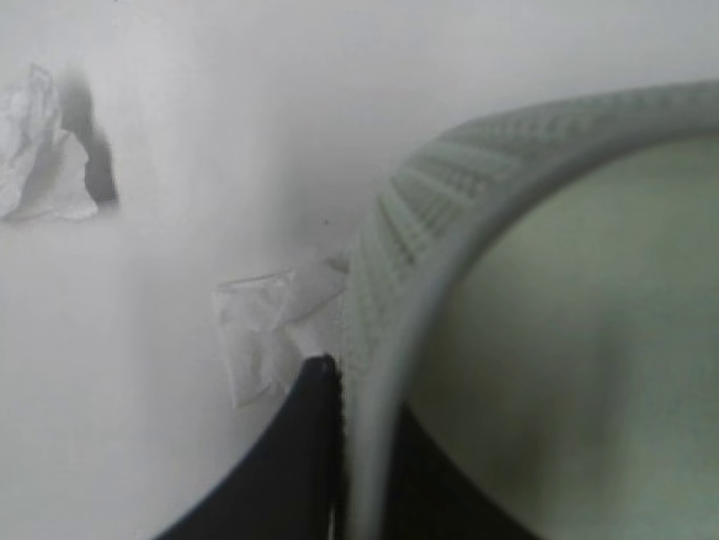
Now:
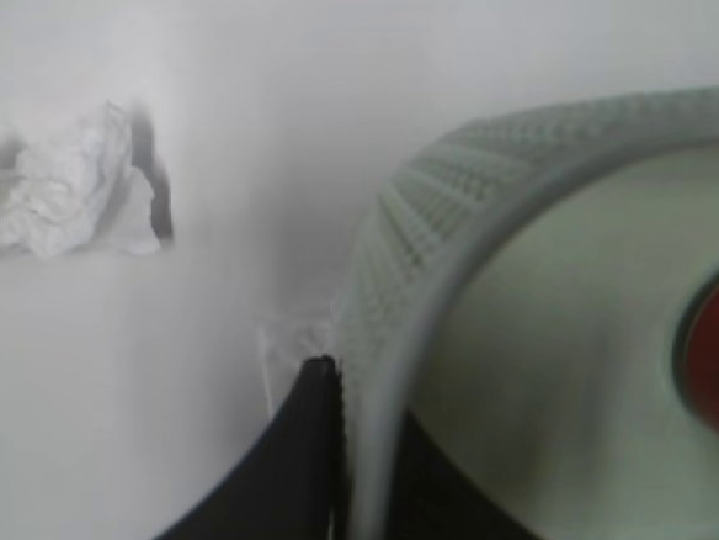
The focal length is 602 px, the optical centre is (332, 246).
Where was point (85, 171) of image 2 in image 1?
[12, 136]
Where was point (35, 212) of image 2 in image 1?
out of view
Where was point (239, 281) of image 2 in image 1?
[190, 248]
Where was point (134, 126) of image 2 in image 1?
[69, 92]
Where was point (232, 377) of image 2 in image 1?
[190, 348]
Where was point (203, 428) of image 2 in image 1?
[164, 401]
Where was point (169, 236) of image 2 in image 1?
[111, 202]
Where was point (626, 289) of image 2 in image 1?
[574, 224]
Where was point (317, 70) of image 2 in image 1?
[255, 25]
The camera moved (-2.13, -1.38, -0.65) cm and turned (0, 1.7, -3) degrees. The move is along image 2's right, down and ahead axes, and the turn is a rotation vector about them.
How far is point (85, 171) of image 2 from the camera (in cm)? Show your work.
Match in image 1: (12, 136)
Lens distortion: small
Corrected for the turn = (12, 136) rotated by (0, -1.7, 3) degrees = (-5, 117)
Shift in x = -5 − 85 = -90 px
Pixels from centre = -5 − 332 = -337 px
Depth = (focal length × move right − pixels from centre × move ahead) / shift = (602 × (-2.13) − (-337) × (-0.65)) / (-90) = (-1282.26 − 219.05) / (-90) = -1501.31 / (-90) = 16.7 cm
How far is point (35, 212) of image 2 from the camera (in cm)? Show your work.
Match in image 1: out of view, so can't triangulate
Estimated depth ≈ 17.8 cm
